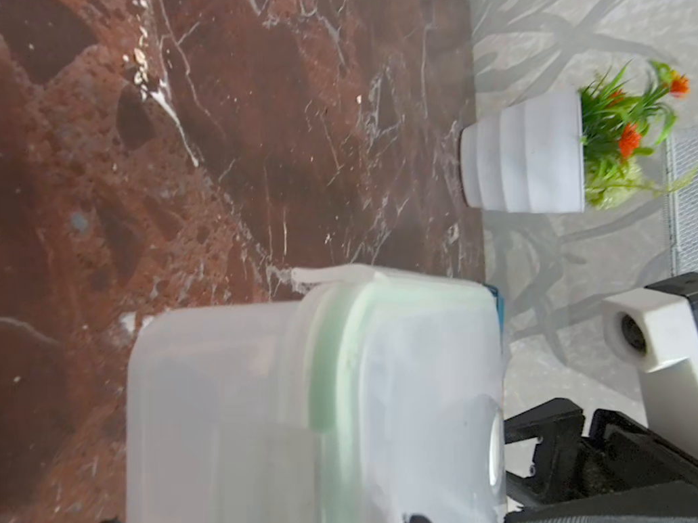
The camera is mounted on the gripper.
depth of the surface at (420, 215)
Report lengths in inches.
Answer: I'd estimate 16.3 in.
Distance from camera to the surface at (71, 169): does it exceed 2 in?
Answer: Yes.
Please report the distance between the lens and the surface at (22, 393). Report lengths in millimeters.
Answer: Estimated at 94 mm.
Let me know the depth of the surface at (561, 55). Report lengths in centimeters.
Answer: I'd estimate 70.9 cm.
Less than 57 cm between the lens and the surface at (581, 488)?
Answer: Yes.
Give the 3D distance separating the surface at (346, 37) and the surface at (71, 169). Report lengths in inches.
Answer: Estimated: 8.4 in.
